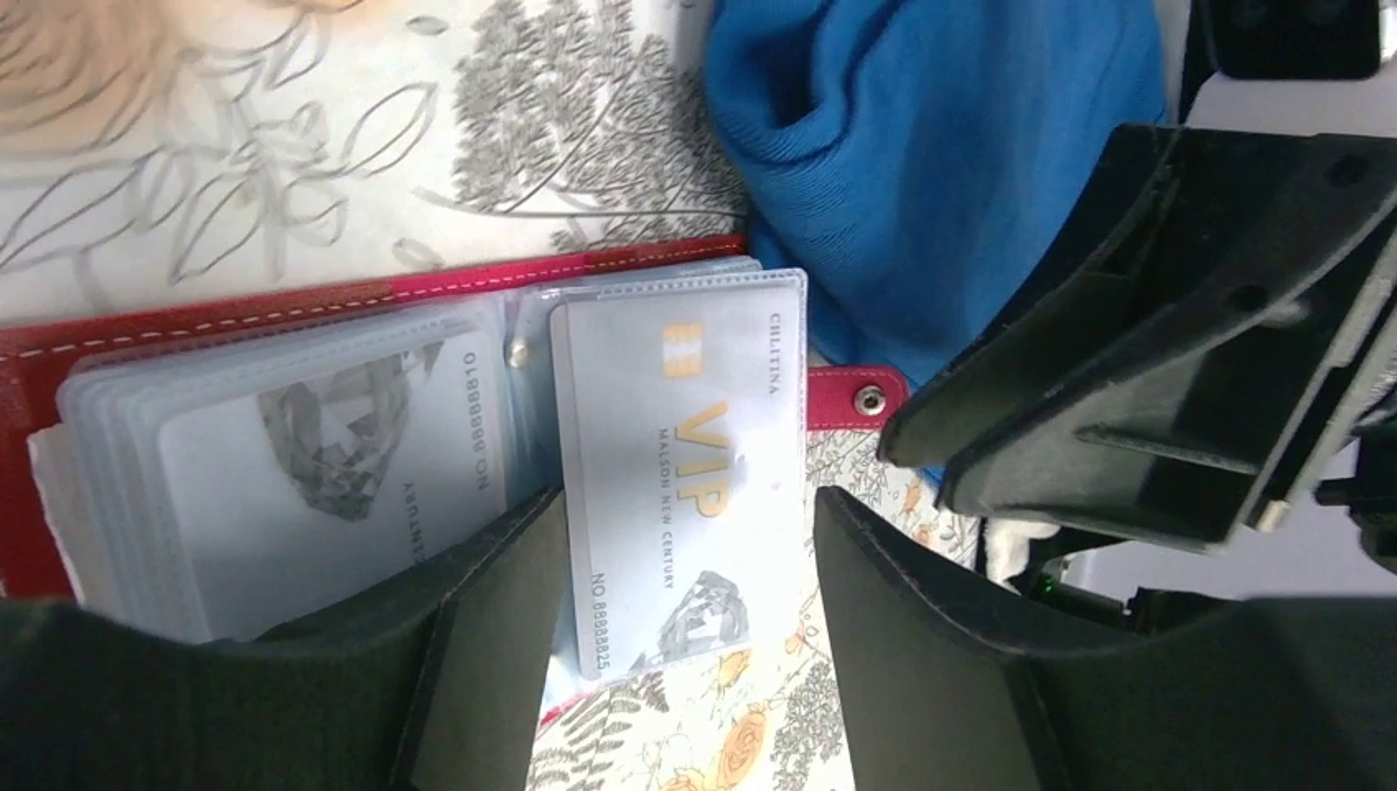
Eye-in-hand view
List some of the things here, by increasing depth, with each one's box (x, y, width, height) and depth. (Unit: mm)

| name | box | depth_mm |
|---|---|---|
| red card holder | [0, 236, 908, 362] | 85 |
| white VIP card | [158, 330, 348, 309] | 99 |
| white VIP card | [552, 272, 254, 409] | 153 |
| blue cloth | [705, 0, 460, 386] | 196 |

